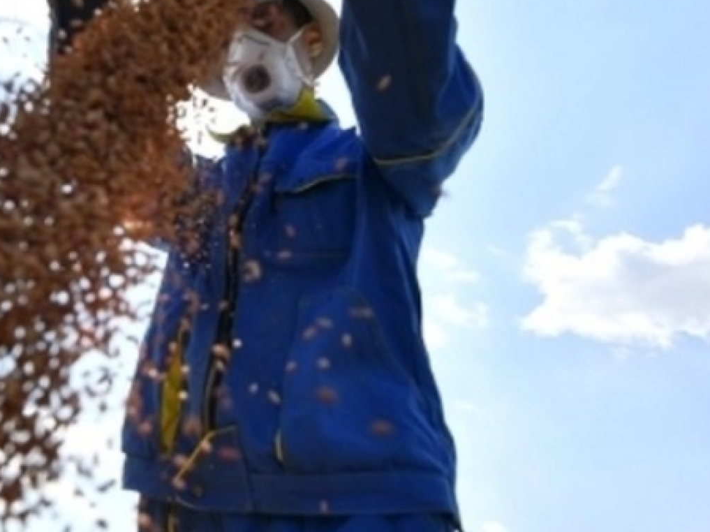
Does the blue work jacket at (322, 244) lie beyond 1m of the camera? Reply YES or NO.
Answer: YES
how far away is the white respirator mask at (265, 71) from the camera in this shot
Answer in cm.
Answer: 209.3cm
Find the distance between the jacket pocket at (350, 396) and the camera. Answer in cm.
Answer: 177.2cm
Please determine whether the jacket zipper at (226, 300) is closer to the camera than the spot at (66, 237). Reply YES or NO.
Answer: NO
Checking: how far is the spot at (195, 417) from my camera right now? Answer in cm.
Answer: 184.1cm
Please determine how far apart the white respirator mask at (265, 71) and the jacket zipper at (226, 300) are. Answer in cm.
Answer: 33.5cm
